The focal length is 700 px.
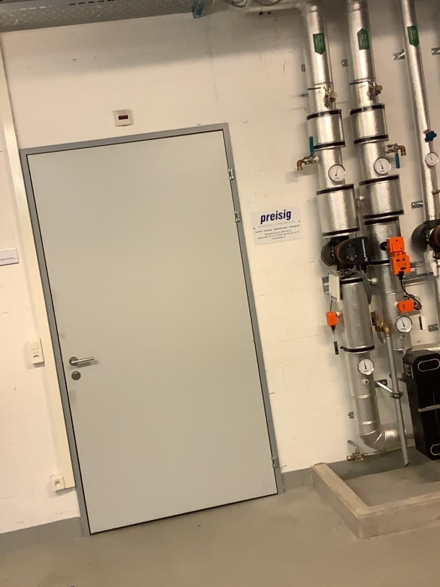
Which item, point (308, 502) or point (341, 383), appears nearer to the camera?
point (308, 502)

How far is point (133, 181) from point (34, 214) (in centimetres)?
59

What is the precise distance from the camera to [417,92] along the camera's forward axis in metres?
4.27

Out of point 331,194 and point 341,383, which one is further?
point 341,383

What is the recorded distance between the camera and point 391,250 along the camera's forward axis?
4.03 meters

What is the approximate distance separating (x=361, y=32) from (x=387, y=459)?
2596 mm

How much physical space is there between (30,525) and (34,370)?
92cm

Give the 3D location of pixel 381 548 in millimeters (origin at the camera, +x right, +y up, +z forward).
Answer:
(769, -1214, 3386)

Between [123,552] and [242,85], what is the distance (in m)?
2.70

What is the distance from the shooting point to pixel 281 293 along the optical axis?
13.9ft

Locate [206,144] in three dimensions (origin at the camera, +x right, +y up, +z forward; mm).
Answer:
(-82, 871, 4103)

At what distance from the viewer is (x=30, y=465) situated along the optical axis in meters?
4.07

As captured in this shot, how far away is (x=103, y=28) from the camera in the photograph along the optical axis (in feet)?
13.0

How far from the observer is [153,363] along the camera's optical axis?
13.5ft

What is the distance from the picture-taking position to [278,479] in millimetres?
4303

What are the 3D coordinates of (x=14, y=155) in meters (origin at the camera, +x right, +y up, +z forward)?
(-1.15, 0.78, 3.92)

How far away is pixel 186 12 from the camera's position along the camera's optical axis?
3771mm

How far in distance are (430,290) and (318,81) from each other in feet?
4.72

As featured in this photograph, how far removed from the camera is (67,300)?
4.01 metres

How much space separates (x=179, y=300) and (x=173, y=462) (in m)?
0.96
